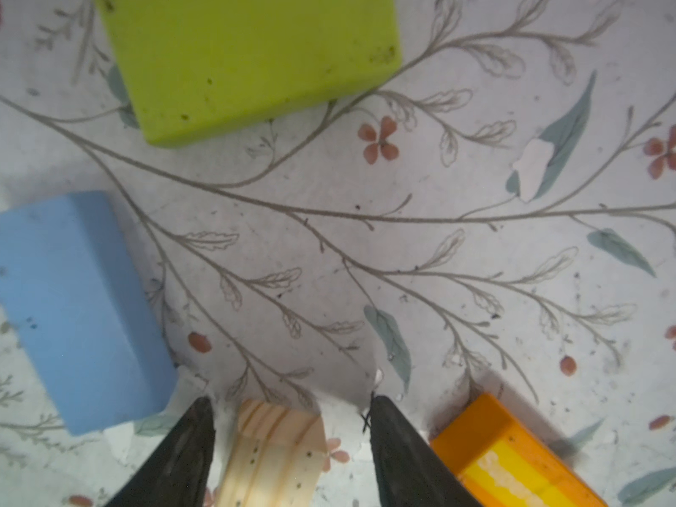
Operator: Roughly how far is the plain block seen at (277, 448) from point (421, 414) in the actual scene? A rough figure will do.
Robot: About 6 centimeters, straight-line.
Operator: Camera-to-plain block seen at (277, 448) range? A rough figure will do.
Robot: That's 8 centimeters.
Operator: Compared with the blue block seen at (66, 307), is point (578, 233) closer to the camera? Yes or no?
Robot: no
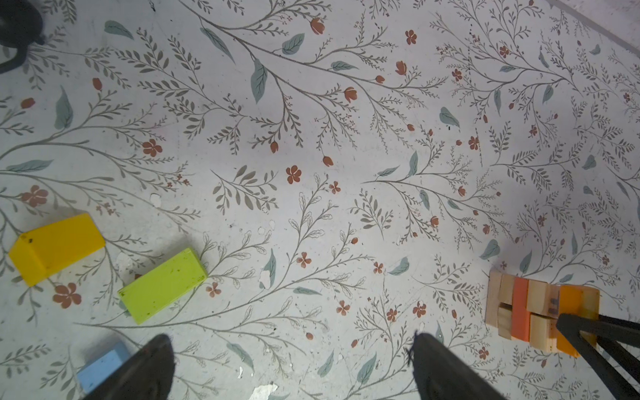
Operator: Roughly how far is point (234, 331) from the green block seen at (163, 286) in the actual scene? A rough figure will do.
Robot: About 7 centimeters, straight-line.
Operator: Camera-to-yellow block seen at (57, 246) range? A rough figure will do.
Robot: That's 17 centimeters.
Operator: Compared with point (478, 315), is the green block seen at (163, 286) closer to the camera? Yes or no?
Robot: yes
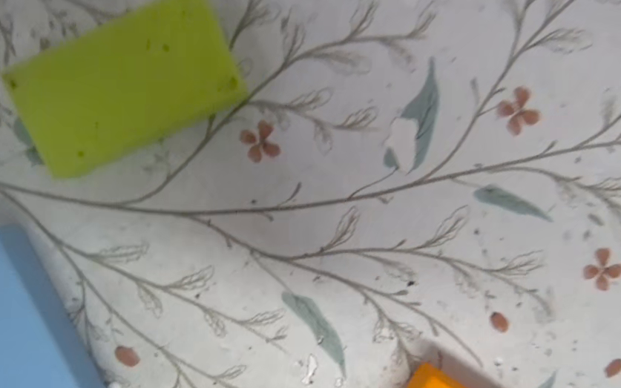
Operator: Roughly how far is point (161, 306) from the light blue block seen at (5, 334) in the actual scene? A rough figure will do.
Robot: About 4 centimeters, straight-line.
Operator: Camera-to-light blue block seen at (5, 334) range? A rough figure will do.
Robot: That's 16 centimeters.
